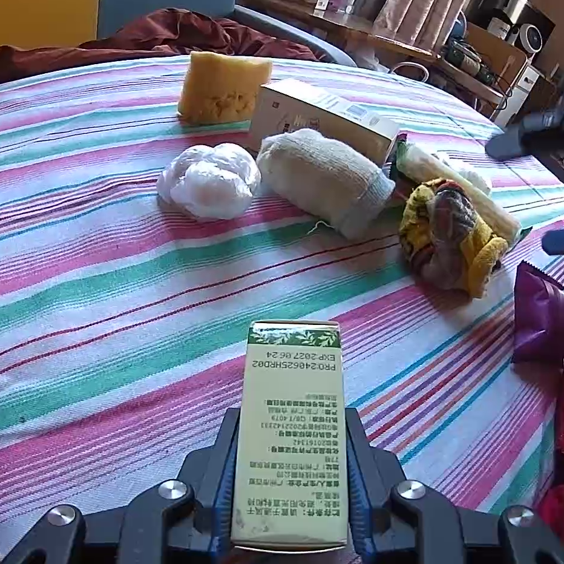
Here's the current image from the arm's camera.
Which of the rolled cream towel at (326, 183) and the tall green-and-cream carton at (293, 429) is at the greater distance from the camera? the rolled cream towel
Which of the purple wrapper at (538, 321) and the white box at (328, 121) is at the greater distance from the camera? the white box
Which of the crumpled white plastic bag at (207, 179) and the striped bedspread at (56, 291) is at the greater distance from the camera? the crumpled white plastic bag
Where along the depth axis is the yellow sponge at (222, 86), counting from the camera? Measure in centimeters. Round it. 24 cm
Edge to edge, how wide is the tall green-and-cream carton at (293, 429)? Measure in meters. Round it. 0.03 m
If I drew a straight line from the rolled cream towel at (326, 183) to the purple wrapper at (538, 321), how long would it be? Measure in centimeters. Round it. 15 cm
